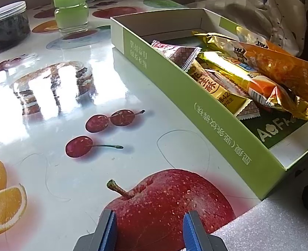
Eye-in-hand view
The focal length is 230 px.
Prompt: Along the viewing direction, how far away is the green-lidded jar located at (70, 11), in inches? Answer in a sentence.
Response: The distance from the camera to the green-lidded jar located at (70, 11) is 11.6 inches.

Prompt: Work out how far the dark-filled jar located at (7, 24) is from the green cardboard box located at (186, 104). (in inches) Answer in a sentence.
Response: Taking depth into account, the dark-filled jar located at (7, 24) and the green cardboard box located at (186, 104) are 12.5 inches apart.

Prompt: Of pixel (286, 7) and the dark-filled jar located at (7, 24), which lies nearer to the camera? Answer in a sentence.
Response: From the camera's viewpoint, the closer of pixel (286, 7) and the dark-filled jar located at (7, 24) is the dark-filled jar located at (7, 24).

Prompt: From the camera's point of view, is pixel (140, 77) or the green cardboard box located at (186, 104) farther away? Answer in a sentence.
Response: Of the green cardboard box located at (186, 104) and pixel (140, 77), the more distant from the viewpoint is pixel (140, 77).

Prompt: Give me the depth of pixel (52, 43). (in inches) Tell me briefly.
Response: The camera is separated from pixel (52, 43) by 11.4 inches.

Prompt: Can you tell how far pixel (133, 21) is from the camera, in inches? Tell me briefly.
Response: The scene depth at pixel (133, 21) is 10.4 inches.

